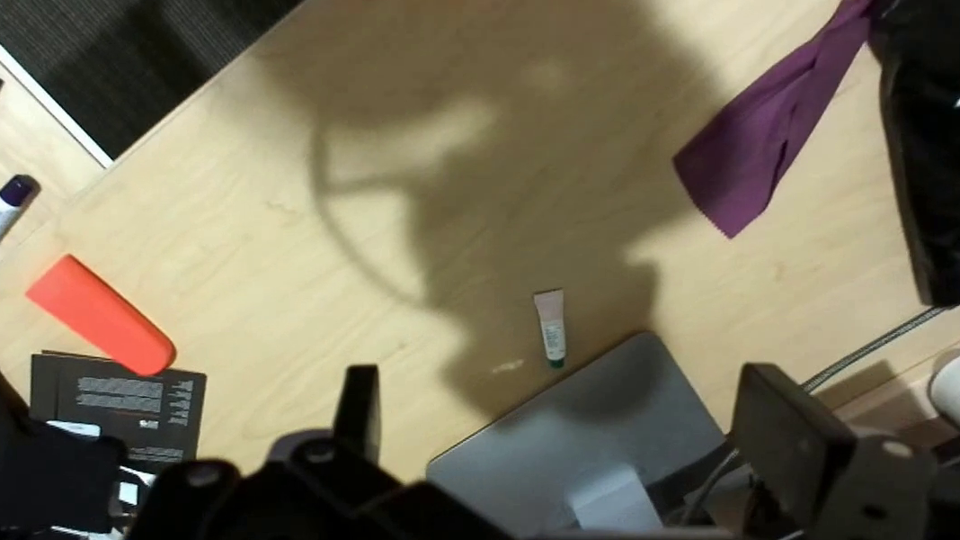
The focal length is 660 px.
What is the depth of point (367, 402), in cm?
13.6
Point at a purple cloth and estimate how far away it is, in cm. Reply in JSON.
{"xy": [757, 144], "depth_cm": 47.6}
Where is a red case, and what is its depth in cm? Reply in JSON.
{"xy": [102, 314], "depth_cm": 48.1}
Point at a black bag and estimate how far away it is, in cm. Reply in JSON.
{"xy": [951, 180], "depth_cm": 48.3}
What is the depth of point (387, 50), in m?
0.427
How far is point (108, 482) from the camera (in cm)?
53.8
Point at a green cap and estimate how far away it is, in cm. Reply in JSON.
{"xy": [556, 363], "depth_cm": 56.1}
